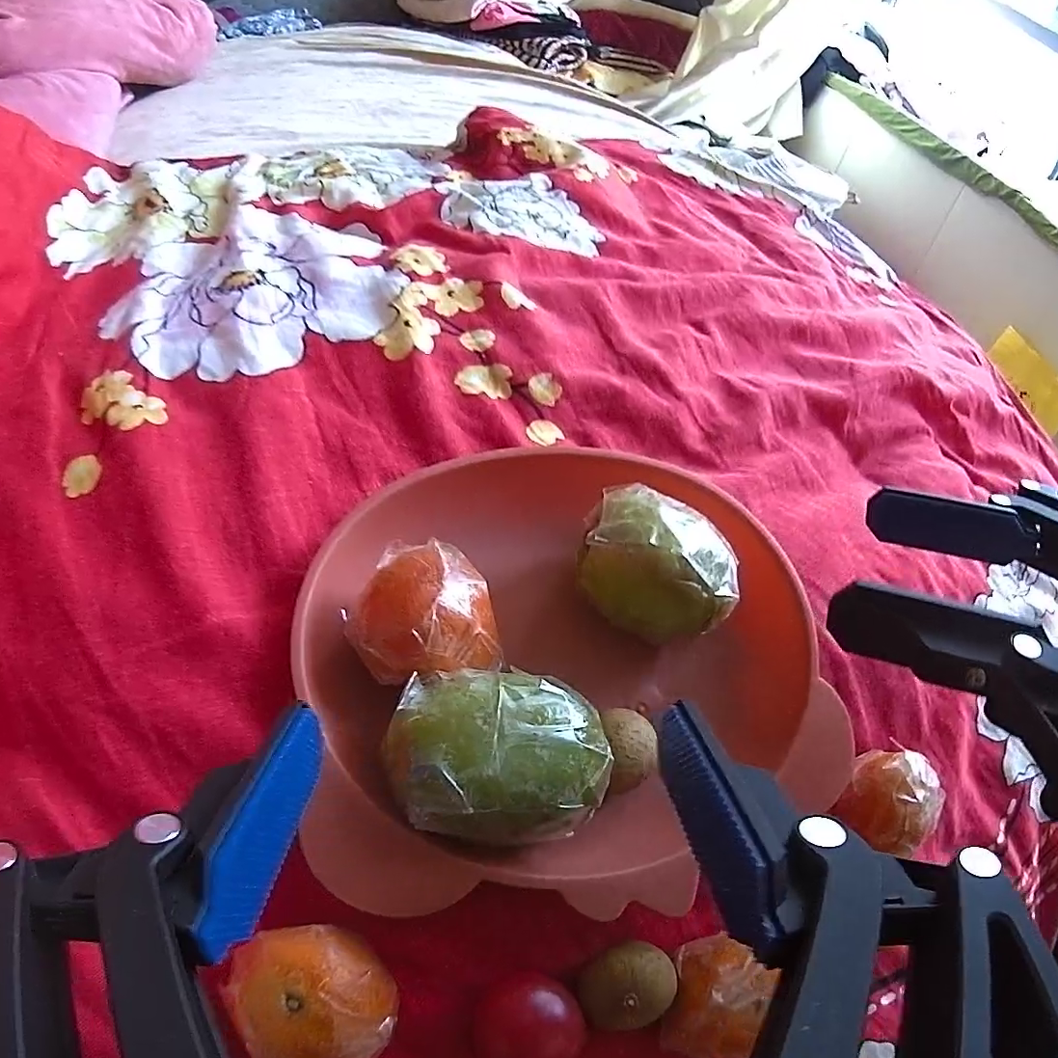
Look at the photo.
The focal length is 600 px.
[request] Compare the plastic-wrapped green fruit located at 489,757 and the small brown fruit located at 629,988. Which is longer in real life?
[reply] the plastic-wrapped green fruit
[request] Moving the plastic-wrapped green fruit located at 489,757 toward the small brown fruit located at 629,988: up or down, as seen in the picture?
[reply] down
[request] With the plastic-wrapped green fruit located at 489,757 as the fixed target, is the red tomato located at 527,1031 moved down or up in the image?
[reply] up
